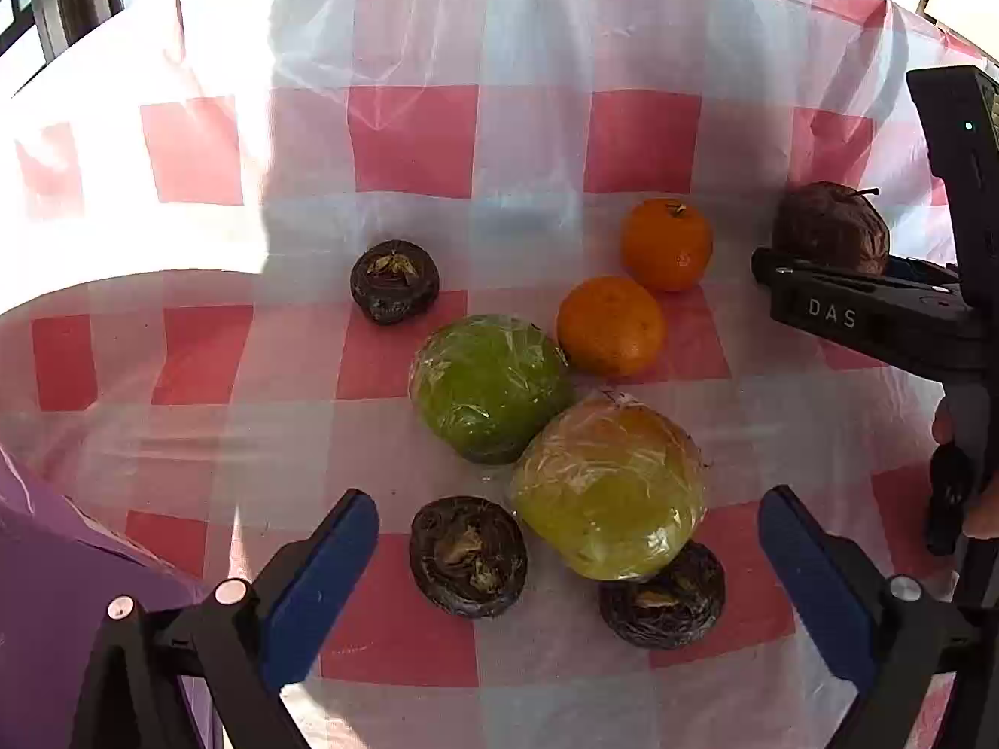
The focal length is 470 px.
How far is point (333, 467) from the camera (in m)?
0.160
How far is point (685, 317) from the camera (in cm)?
21.1
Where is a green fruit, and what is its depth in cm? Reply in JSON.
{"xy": [489, 379], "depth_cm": 15.3}
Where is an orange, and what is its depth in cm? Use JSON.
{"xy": [610, 328], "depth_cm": 17.1}
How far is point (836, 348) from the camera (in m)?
0.210
